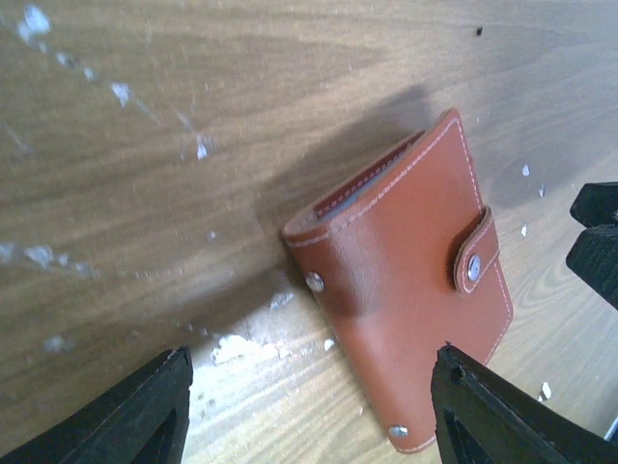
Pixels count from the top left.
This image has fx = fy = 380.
Is it pixel x=156, y=322 or pixel x=505, y=220 that's closer to the camera?
pixel x=156, y=322
Which is nearer in depth, pixel x=231, y=427 or pixel x=116, y=181?
pixel x=116, y=181
Of pixel x=365, y=319 and pixel x=49, y=310, which sits deeper in the scene?
pixel x=365, y=319
Estimate the distance between the camera and pixel x=279, y=391.
around 11.8 cm
how far is it pixel x=505, y=220 to pixel x=116, y=181
around 17.5 cm
